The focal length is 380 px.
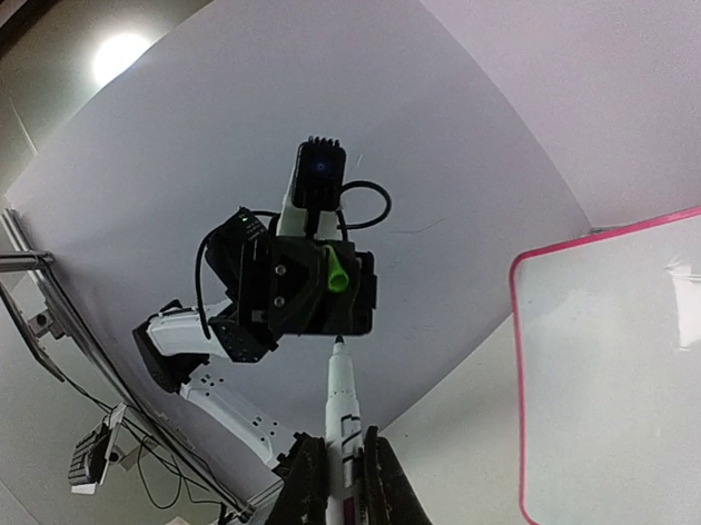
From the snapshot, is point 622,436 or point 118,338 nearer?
point 622,436

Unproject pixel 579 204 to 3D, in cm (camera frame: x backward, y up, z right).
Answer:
(-82.5, 14.4, 56.4)

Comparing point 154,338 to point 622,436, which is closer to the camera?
point 622,436

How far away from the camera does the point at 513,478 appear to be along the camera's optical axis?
1.321 feet

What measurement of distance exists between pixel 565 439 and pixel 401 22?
2.824ft

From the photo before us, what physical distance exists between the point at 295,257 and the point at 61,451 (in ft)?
3.121

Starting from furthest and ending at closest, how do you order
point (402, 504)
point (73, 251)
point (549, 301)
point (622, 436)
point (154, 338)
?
1. point (73, 251)
2. point (154, 338)
3. point (549, 301)
4. point (622, 436)
5. point (402, 504)

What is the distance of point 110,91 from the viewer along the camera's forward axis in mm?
666

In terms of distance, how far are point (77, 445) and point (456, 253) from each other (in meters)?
1.010

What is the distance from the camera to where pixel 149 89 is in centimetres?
68.2

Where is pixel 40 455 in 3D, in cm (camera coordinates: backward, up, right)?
(-67.7, -50.3, -80.2)

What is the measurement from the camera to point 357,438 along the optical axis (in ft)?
0.300

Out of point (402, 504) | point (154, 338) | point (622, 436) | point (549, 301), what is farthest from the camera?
point (154, 338)

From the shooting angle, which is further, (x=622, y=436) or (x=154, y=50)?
(x=154, y=50)

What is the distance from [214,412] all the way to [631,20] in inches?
34.54

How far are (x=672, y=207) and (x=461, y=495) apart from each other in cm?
64.1

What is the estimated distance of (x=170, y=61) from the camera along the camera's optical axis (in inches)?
27.03

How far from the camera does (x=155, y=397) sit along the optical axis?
2.288 feet

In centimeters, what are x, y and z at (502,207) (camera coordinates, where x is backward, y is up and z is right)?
(-80.0, 12.2, 33.7)

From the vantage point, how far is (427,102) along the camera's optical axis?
0.772 metres

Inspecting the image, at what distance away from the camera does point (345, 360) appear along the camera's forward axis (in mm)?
124

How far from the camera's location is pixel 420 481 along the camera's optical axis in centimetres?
52.4

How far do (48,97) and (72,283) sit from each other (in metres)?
1.220
